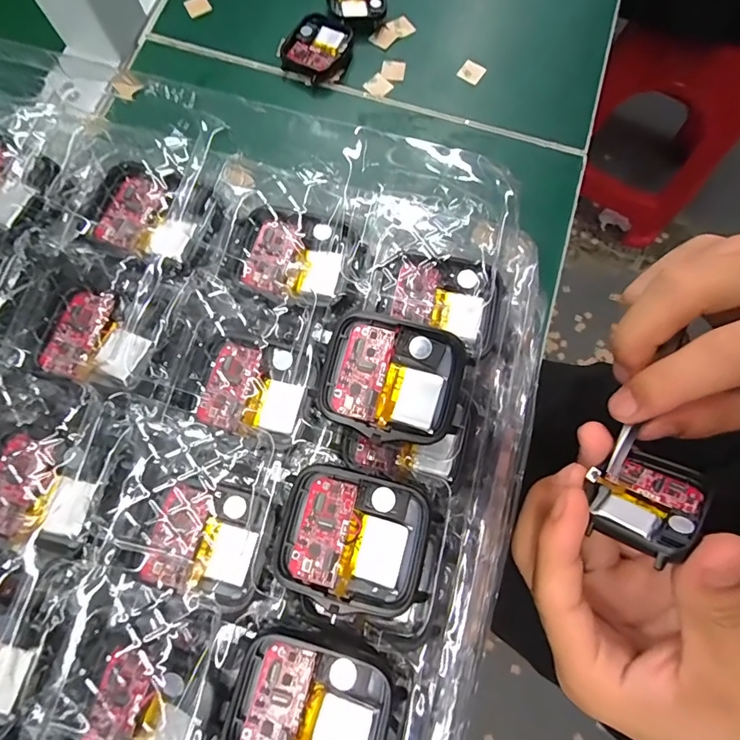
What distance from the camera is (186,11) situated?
11.75 inches

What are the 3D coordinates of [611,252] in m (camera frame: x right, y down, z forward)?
(0.602, -0.294, 1.103)

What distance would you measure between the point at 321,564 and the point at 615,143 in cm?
131.5

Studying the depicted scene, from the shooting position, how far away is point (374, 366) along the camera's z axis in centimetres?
14.3

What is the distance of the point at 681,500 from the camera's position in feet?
0.53

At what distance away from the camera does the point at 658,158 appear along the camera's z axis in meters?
1.14

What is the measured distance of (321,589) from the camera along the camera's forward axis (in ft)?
0.42

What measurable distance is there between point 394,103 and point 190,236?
7.53 inches

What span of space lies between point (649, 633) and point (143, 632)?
19.9cm

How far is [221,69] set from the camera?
288mm

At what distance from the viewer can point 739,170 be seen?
1.28 metres

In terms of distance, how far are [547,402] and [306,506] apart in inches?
12.59

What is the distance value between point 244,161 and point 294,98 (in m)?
0.16

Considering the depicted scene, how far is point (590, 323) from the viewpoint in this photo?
3.408 feet

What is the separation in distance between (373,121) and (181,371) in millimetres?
215

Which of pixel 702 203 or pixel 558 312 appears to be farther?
pixel 702 203

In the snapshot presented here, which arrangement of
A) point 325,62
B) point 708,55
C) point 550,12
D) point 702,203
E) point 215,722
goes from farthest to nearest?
point 702,203
point 708,55
point 550,12
point 325,62
point 215,722

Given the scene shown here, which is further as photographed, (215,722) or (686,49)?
(686,49)

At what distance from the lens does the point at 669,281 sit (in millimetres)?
163

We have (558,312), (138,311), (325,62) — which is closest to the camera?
(138,311)

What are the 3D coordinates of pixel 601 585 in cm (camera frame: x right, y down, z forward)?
(10.3, 9.5, 19.5)

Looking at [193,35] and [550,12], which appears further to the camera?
[550,12]

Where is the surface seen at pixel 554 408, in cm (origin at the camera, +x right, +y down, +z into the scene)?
(16.6, 3.5, 39.8)
